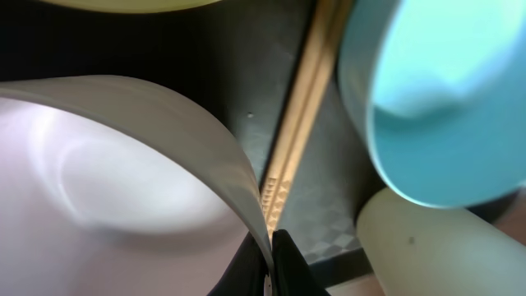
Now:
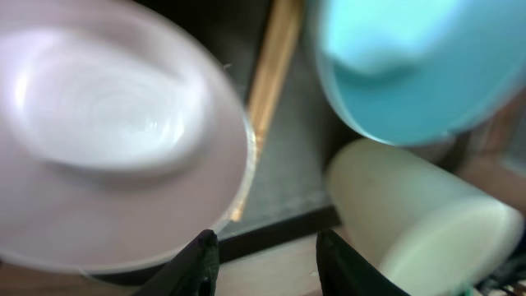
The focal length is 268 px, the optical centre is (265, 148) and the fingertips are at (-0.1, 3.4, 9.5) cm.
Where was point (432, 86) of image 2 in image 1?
[482, 133]
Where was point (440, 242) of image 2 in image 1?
out of view
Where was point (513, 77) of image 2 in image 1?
out of view
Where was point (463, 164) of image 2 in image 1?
[509, 212]
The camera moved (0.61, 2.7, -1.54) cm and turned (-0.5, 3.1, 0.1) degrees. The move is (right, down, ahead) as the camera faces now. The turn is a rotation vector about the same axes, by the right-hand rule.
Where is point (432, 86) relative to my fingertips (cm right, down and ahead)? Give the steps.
Same point in image 1: (482, 133)
Lens distortion: small
Without the rotation = (482, 133) rotated by (0.5, -3.1, -0.1) degrees = (459, 131)
Disparity in y = 131 - 86 = 45 px
Pixels from centre = 131 - 148 = -17 px
Depth = (focal length * move down - pixels from centre * move ahead) / disparity = (268 * 2.7 - (-17) * (-1.54)) / 45 = (723.6 - 26.18) / 45 = 697.42 / 45 = 15.5 cm
Right of the camera = (x - centre x) * depth / focal length = (432 - 265) * 15.5 / 268 = 9.7 cm
Down from the camera = (y - centre y) * depth / focal length = (86 - 148) * 15.5 / 268 = -3.6 cm
Offset = (right, down, depth) - fingertips = (9.7, -3.6, 15.5) - (-0.1, 3.4, 9.5) = (9.8, -7.0, 6.0) cm
Between the fingers? no
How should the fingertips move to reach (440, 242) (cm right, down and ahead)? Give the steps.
Same point in image 1: out of view, so can't triangulate
Estimated depth ~ 12.3 cm
Right of the camera ~ 8.2 cm
Down from the camera ~ 4.4 cm
Offset = (right, down, depth) - fingertips = (8.2, 4.4, 12.3) - (-0.1, 3.4, 9.5) = (8.3, 1.0, 2.8) cm
Between the fingers? no
